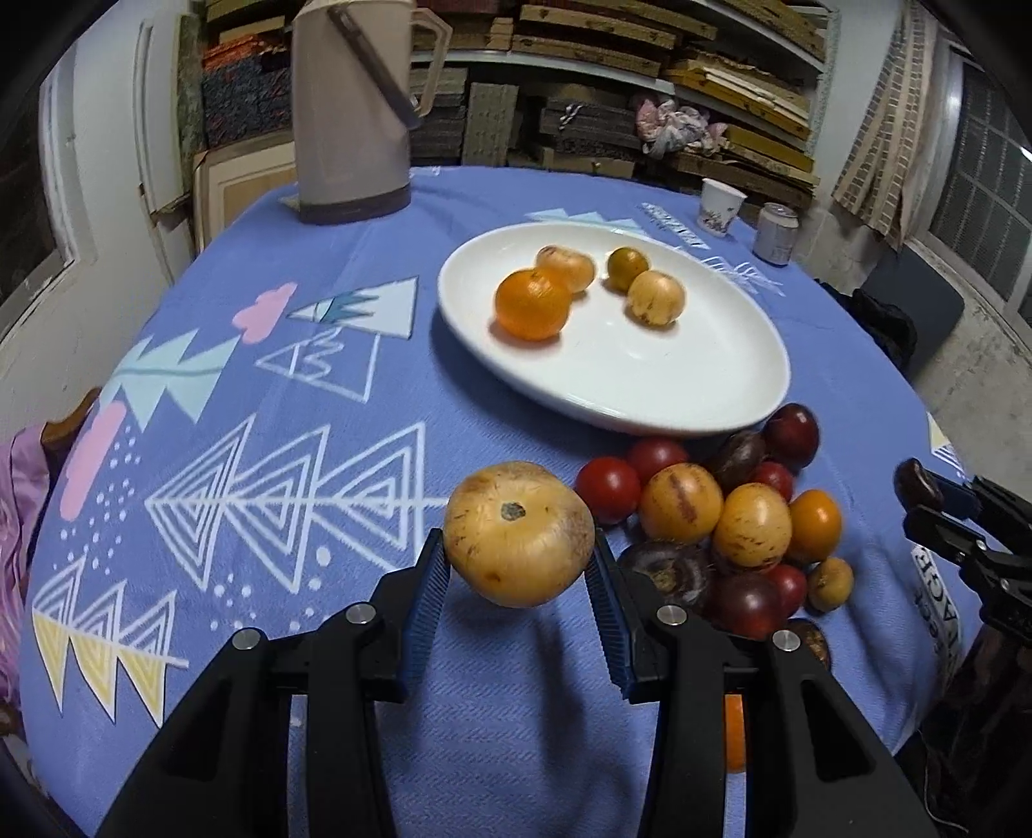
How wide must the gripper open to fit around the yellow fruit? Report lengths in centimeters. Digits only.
3.9
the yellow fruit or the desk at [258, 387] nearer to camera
yellow fruit
